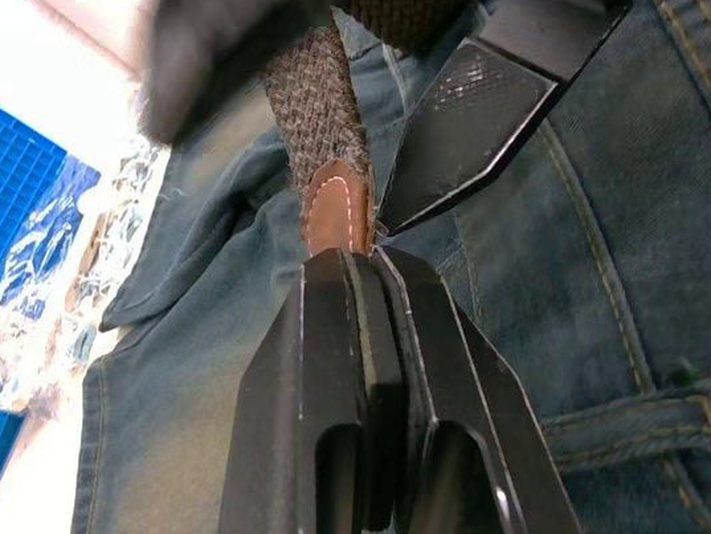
Estimate the camera's range to the surface at (562, 341). Measure in centimetres.
=> Around 13.5cm
The surface at (575, 264): less than 20cm from camera?
=> Yes
Which one's further back, the surface at (94, 331) or the surface at (493, 399)?
=> The surface at (94, 331)
I'd like the distance from the camera to the surface at (368, 286). Measure in centimetres.
=> Around 7.4cm
i need the depth for the surface at (497, 365)
Measure in centimetres.
=> Around 6.6cm
